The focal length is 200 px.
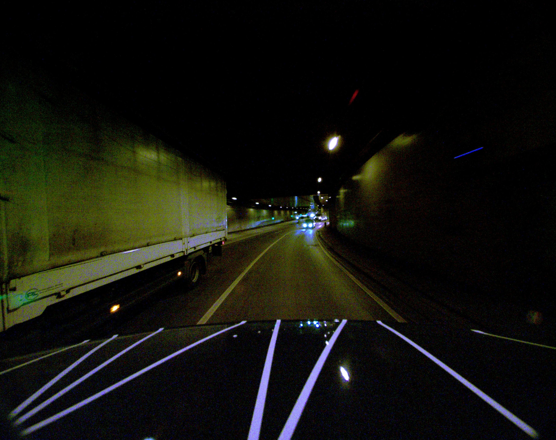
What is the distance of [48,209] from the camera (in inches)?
66.5

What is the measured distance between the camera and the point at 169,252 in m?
3.42

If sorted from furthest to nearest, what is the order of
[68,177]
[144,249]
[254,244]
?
[254,244], [144,249], [68,177]

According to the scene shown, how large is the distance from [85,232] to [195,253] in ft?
8.20

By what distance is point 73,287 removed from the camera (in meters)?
1.88

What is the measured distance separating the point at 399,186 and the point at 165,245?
21.6ft

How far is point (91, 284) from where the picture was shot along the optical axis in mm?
2049

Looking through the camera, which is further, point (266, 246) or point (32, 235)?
point (266, 246)

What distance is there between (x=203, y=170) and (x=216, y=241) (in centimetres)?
201

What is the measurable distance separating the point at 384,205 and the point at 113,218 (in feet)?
25.2

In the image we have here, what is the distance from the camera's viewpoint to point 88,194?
79.9 inches

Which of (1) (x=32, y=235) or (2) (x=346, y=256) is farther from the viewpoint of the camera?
(2) (x=346, y=256)

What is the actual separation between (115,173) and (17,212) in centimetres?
101

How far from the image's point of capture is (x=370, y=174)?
334 inches

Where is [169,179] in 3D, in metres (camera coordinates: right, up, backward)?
(-1.95, 0.76, -3.47)

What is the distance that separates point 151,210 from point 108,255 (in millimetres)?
924

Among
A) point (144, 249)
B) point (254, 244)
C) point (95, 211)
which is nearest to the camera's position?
point (95, 211)

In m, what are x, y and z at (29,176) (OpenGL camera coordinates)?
(-2.00, 0.37, -1.57)

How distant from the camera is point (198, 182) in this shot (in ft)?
15.0

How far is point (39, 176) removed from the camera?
5.36 ft

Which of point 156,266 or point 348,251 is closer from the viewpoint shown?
point 156,266

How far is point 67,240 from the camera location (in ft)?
6.02

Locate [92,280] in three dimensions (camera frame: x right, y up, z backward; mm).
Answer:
(-1974, -615, -2061)
